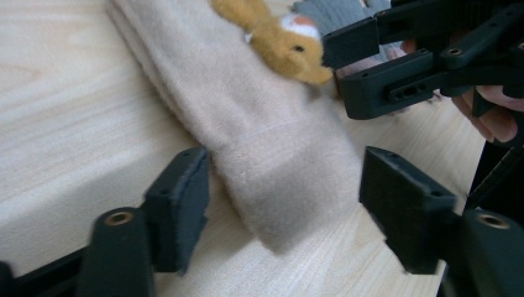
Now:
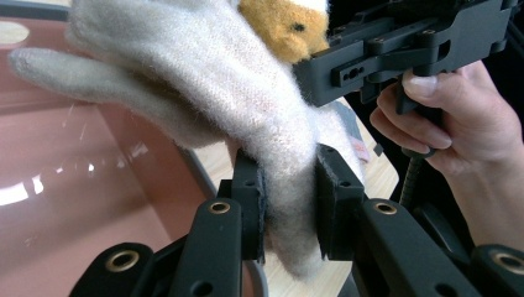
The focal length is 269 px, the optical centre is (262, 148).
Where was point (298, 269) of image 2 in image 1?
moved
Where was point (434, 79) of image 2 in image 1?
out of view
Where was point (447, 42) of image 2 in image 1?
moved
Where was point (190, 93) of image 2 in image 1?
moved
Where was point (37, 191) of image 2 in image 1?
out of view
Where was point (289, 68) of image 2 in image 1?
moved
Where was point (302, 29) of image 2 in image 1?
moved
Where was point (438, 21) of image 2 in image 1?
moved
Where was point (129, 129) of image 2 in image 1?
out of view
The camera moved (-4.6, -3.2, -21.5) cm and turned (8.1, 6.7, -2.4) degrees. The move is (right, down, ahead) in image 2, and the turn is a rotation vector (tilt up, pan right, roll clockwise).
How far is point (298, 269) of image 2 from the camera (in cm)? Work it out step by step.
In image 1: it moved, so can't triangulate
Depth ≈ 9.5 cm
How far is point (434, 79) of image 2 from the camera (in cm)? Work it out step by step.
In image 1: out of view, so can't triangulate
Depth ≈ 13.6 cm
